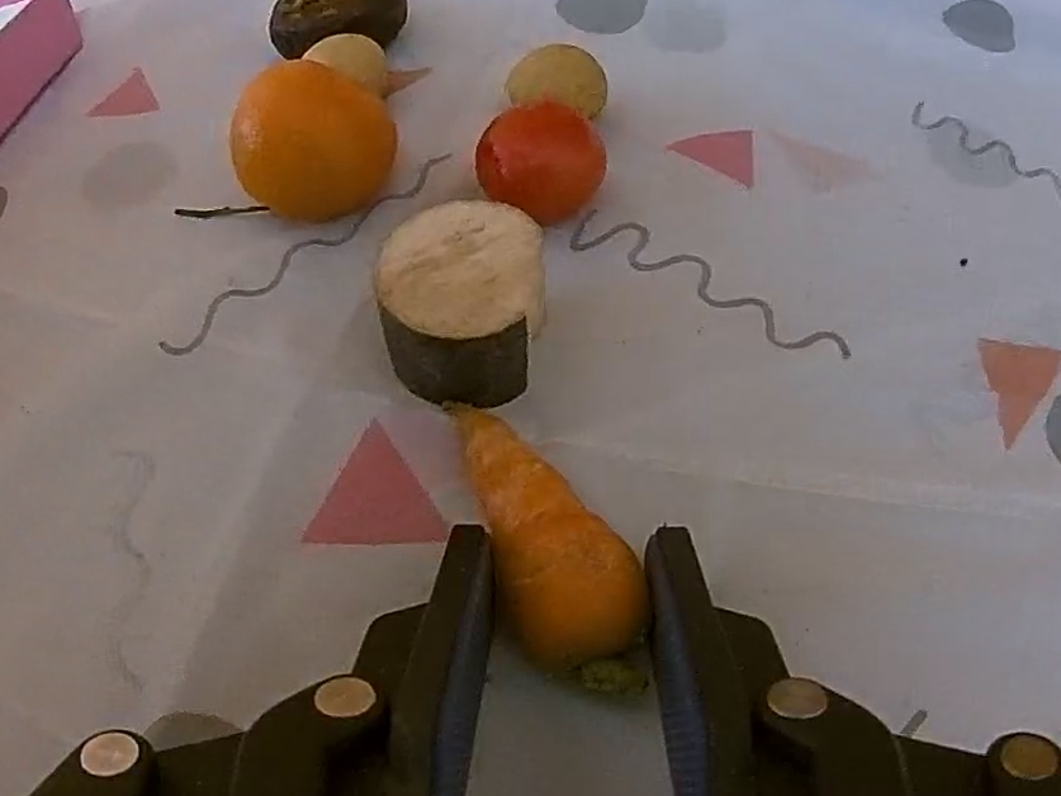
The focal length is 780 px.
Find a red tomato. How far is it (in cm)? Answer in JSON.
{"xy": [538, 156], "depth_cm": 16.8}
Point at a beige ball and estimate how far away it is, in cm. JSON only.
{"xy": [567, 76], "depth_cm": 19.1}
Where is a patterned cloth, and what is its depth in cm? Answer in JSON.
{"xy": [1052, 317], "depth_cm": 16.3}
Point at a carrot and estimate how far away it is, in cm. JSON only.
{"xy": [573, 592], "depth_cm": 10.6}
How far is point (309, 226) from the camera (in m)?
0.177
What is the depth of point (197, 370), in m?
0.149
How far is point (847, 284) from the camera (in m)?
0.169
